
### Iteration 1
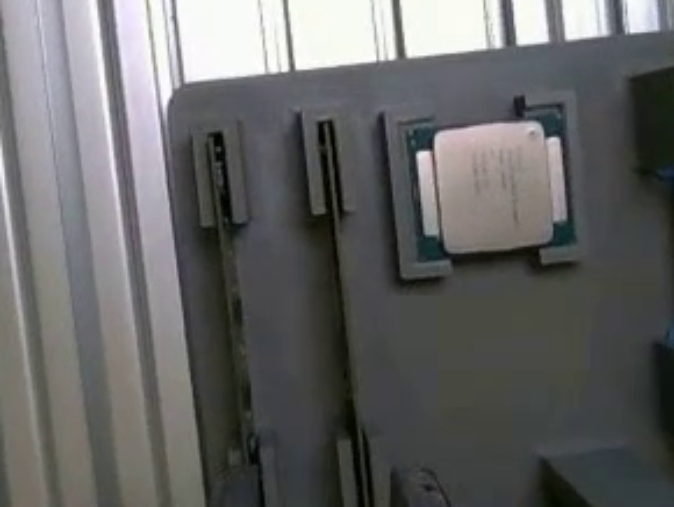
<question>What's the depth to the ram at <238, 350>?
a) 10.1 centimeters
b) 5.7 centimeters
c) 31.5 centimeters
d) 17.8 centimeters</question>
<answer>c</answer>

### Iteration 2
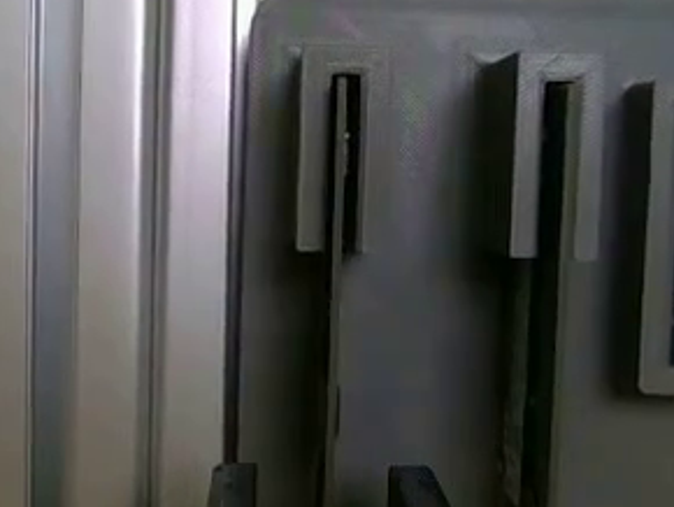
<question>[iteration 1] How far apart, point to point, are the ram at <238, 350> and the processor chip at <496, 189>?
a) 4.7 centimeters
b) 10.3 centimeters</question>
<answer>b</answer>

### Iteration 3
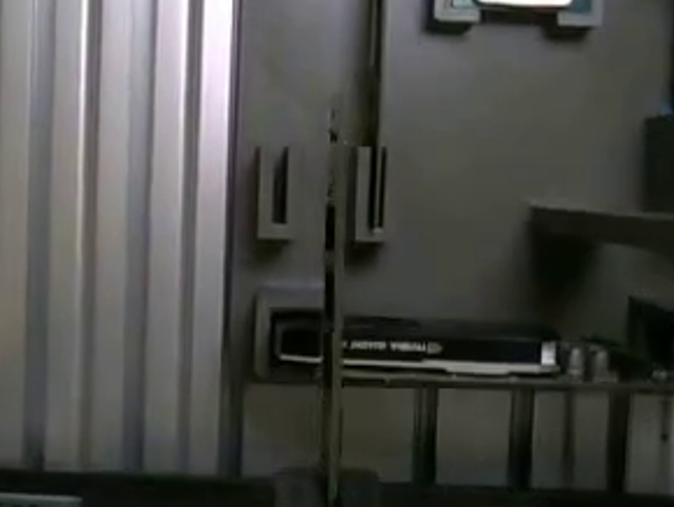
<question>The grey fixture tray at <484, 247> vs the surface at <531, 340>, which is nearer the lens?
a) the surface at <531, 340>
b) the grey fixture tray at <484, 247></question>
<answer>a</answer>
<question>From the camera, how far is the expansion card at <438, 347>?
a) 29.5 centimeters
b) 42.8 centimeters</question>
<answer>a</answer>
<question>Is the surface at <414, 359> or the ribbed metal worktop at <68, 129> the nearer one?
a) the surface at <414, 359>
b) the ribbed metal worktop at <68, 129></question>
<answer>a</answer>
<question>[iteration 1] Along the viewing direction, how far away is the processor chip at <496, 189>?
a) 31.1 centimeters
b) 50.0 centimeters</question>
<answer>a</answer>
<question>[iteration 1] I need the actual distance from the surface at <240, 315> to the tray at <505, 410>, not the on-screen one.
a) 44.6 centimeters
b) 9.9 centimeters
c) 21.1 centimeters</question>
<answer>b</answer>
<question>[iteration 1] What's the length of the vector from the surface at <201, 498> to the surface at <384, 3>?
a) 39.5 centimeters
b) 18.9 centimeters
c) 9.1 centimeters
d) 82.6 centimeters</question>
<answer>b</answer>
